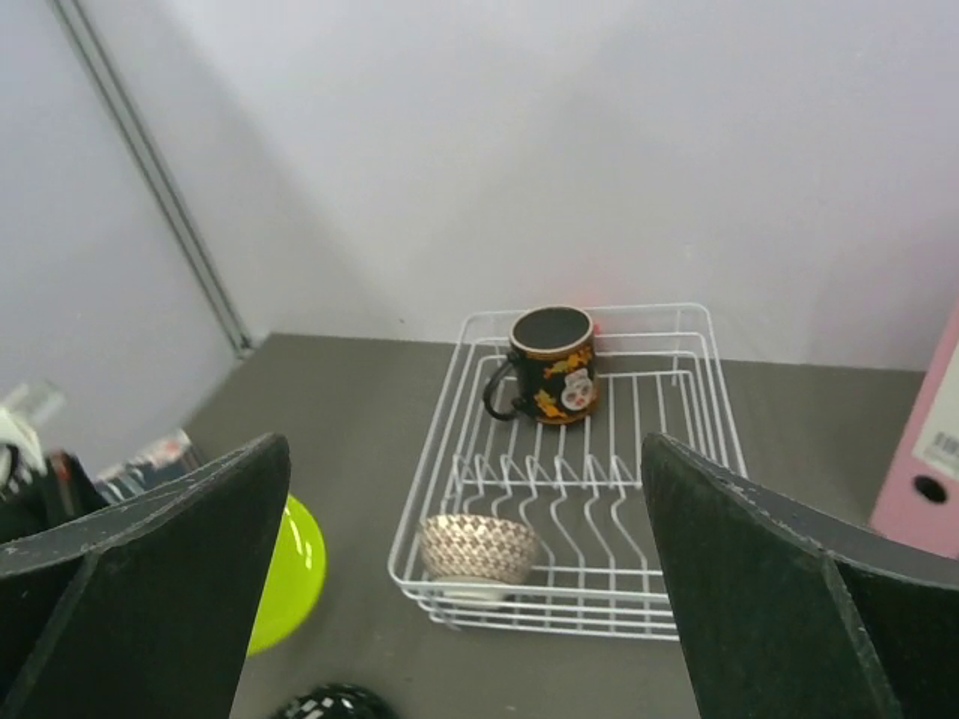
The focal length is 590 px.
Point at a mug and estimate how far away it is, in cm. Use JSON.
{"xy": [550, 355], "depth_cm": 67.5}
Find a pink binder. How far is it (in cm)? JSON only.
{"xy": [917, 505], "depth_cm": 52.9}
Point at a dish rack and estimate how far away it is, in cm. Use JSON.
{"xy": [567, 483], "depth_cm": 67.7}
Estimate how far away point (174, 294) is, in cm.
95.5
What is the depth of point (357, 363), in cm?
94.6
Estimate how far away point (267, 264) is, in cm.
96.9
